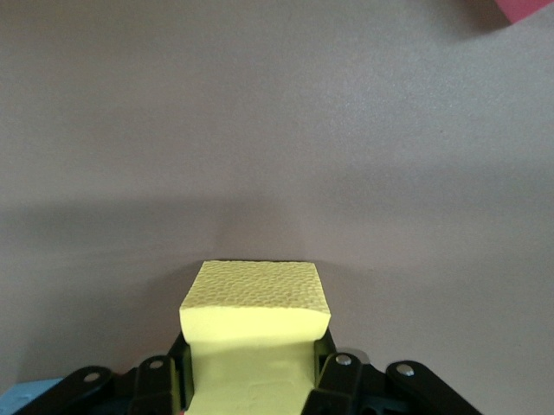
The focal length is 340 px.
1. which one closer to camera, the yellow block seen at [255, 324] or the spot at [428, 402]? Use a full sentence.
Between the yellow block seen at [255, 324] and the spot at [428, 402], the one that comes first in depth is the spot at [428, 402].
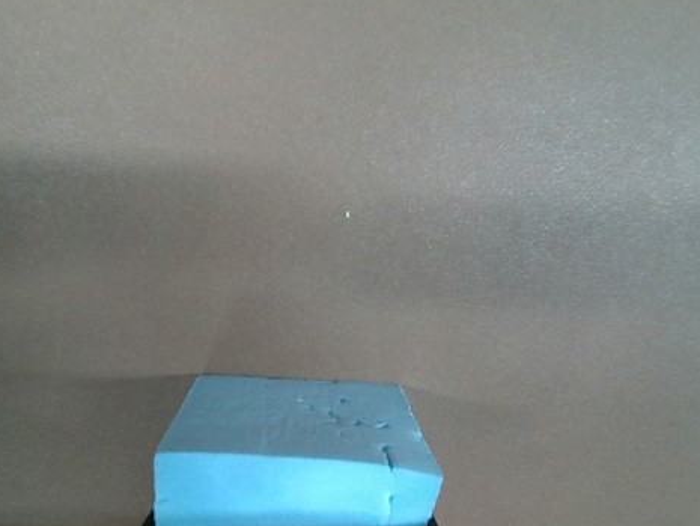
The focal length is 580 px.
2. which one closer to camera, the light blue block seen at [291, 480] or the spot at [583, 287]? Use a full sentence.
Between the light blue block seen at [291, 480] and the spot at [583, 287], the one that comes first in depth is the light blue block seen at [291, 480].
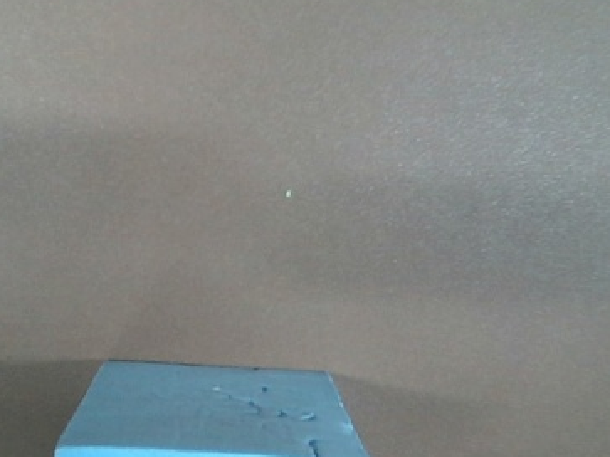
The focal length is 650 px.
3. which one closer to camera, the spot at [98, 434] or the spot at [588, 69]? Use a full sentence.
Between the spot at [98, 434] and the spot at [588, 69], the one that comes first in depth is the spot at [98, 434].
